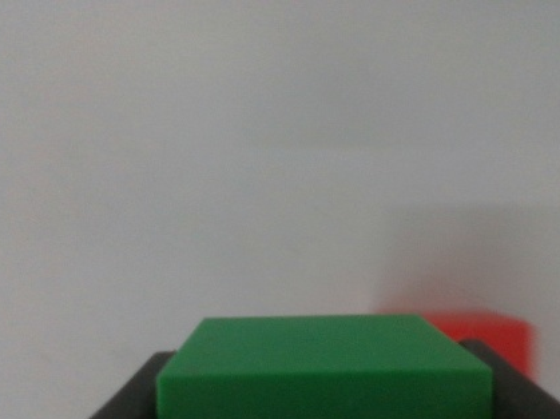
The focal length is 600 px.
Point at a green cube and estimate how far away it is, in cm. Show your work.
Position in the image: (342, 398)
Endpoints: (158, 397), (491, 397)
Apparent size = 491 - 158 = 333 px
True size ≈ 5.3 cm
Distance = focal length · true size / apparent size = 600 · 5.3 / 333 = 9.5 cm
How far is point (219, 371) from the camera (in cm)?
9.9
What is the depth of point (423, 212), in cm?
25.7
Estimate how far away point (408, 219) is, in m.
0.257
